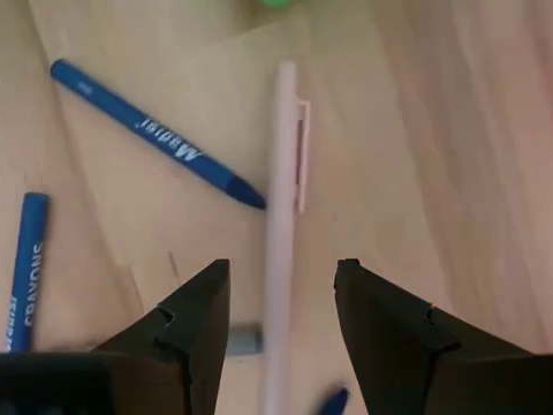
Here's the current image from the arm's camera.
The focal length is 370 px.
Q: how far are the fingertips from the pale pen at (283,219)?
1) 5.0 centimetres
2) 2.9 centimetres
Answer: 2
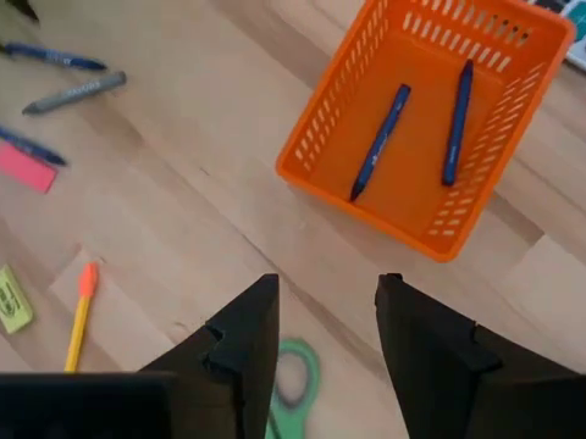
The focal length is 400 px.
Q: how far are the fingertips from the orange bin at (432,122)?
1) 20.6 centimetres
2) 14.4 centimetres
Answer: 1
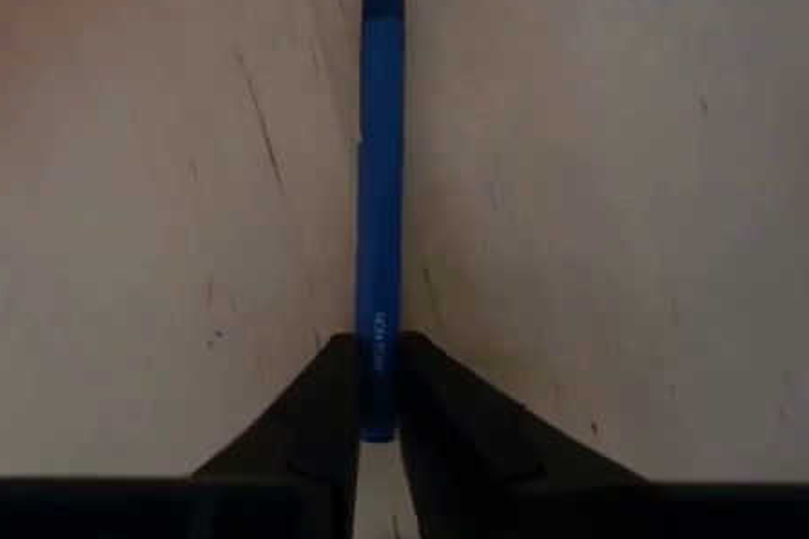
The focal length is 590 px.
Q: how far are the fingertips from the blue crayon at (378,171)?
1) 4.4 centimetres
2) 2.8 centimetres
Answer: 1
